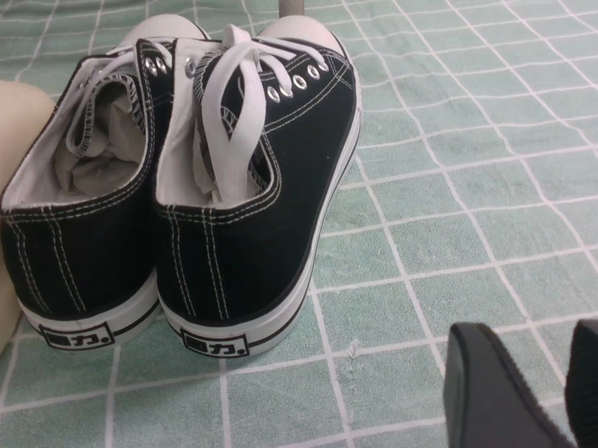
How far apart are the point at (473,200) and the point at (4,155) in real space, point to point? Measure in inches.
9.5 inches
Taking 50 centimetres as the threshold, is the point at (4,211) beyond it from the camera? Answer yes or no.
No
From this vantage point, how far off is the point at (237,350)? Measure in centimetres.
23.7 centimetres
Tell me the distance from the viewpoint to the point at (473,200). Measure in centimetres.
32.6 centimetres
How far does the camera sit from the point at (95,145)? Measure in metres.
0.251 metres
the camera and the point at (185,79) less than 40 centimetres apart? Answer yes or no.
Yes
